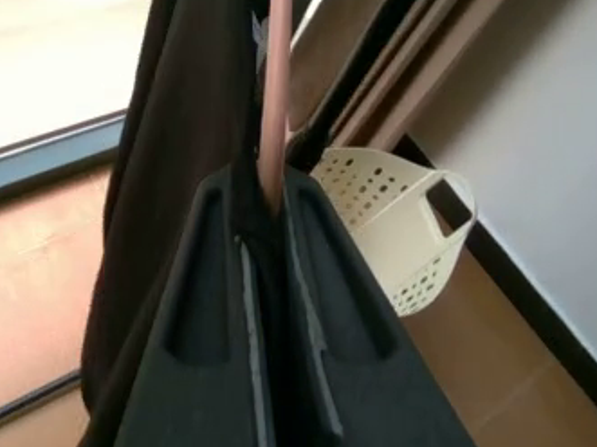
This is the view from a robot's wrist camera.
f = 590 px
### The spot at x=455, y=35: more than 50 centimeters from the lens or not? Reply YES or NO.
YES

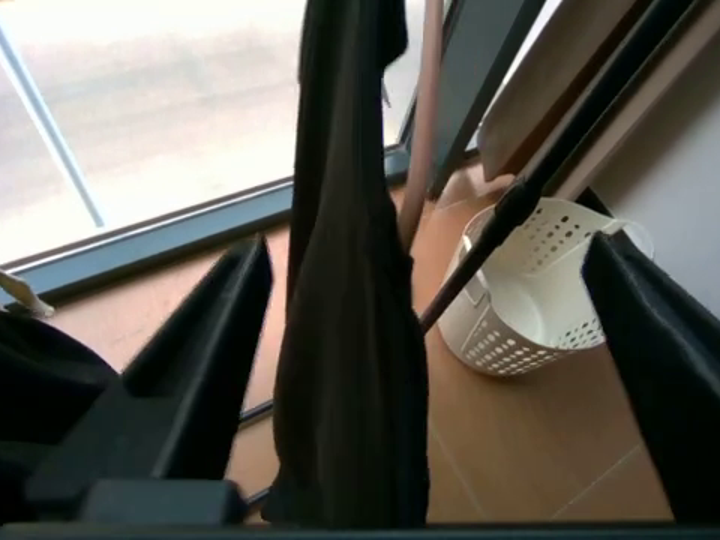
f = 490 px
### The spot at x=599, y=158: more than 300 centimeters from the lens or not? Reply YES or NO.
NO

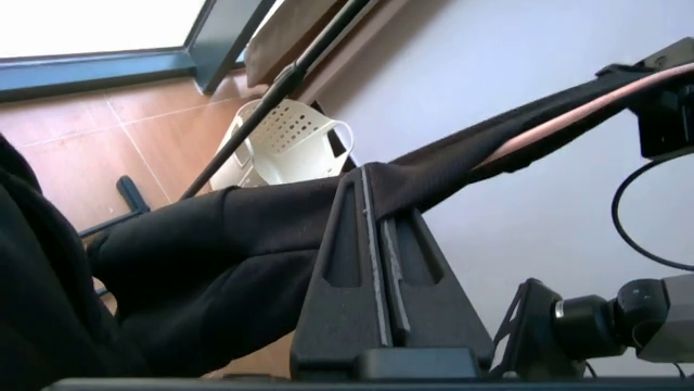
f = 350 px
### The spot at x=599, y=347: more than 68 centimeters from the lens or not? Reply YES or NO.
NO

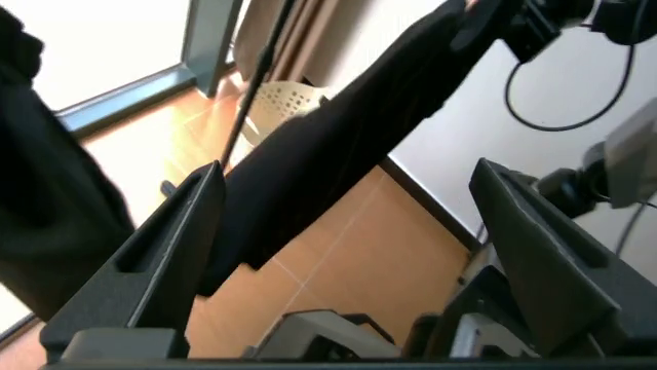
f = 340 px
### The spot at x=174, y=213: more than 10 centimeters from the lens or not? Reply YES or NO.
YES

